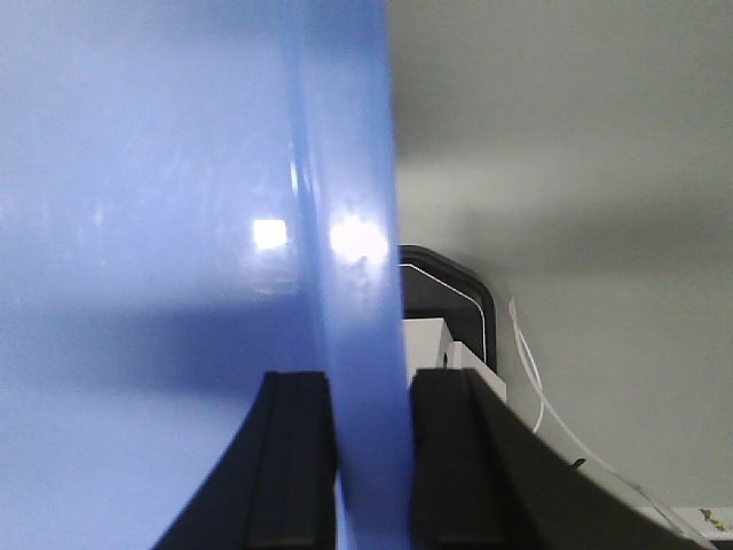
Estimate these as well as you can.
### What is the Euclidean distance between the spot at <81, 256> and the spot at <654, 290>? Use cm. Just the number.
94.3

### What is the Euclidean distance between the spot at <513, 44> and the spot at <687, 268>? Use cm. Just the number.
47.6

### What is the Euclidean distance between the spot at <362, 320> and the spot at <510, 418>? Use cm. Just the number.
3.0

### Can you tell how far the spot at <362, 320> is from the camera? Use cm. Just the number.
10.1

### Which one is closer up, the spot at <510, 418> or the spot at <513, 44>?
spot at <510, 418>

### Compare the depth of the spot at <692, 456> and the spot at <654, 290>; which is closer to the camera?
spot at <654, 290>

### distance camera the spot at <687, 268>
Use cm. Just the number.
94.7

### Depth estimate for the spot at <81, 256>, please. Use cm. Just the number.
14.2

